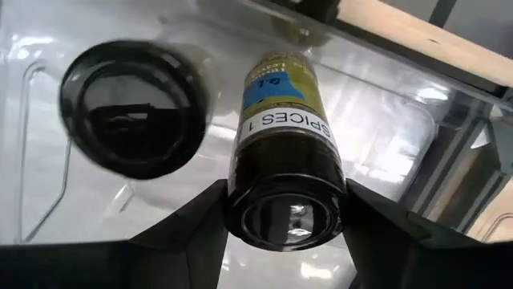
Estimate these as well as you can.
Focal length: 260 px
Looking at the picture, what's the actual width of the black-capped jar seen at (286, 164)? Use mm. 39 millimetres
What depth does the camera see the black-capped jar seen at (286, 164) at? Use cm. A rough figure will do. 8 centimetres
